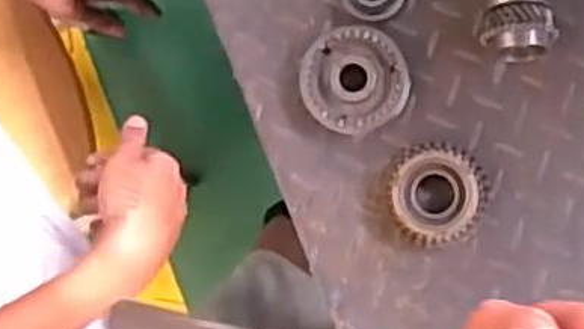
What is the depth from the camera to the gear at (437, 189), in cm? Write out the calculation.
Edges: (436, 143), (436, 246)
Actual size across the view ≈ 7.7 cm
Size in pixels = 246 - 143 = 103 px
Focal length ≈ 970 px
Depth = focal length × actual size / size in pixels = 970 × 7.7 / 103 = 72.5 cm
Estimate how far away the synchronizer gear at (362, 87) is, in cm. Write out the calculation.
Edges: (298, 81), (411, 81)
Actual size across the view ≈ 8.7 cm
Size in pixels = 411 - 298 = 113 px
Depth = focal length × actual size / size in pixels = 970 × 8.7 / 113 = 74.7 cm
